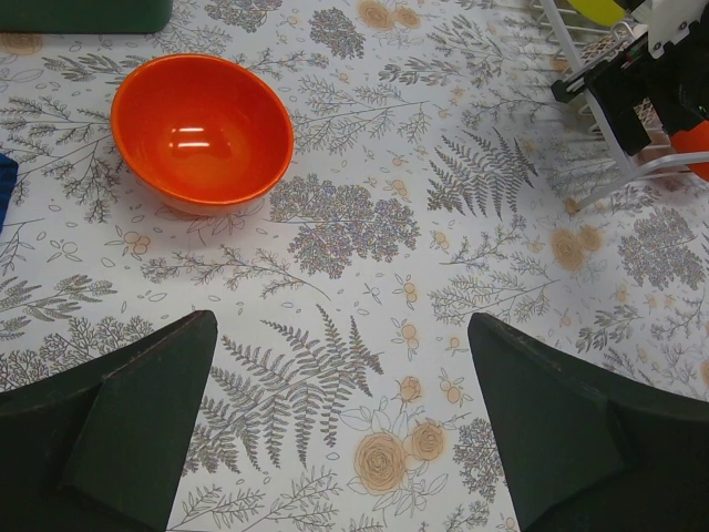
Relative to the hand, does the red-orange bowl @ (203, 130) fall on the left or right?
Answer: left
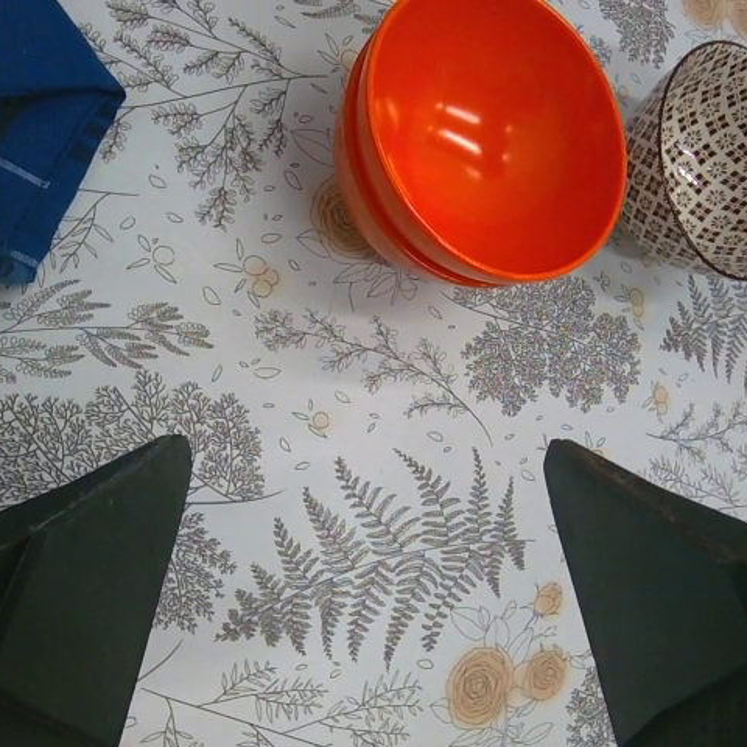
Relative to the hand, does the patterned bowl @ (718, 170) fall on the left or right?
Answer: right
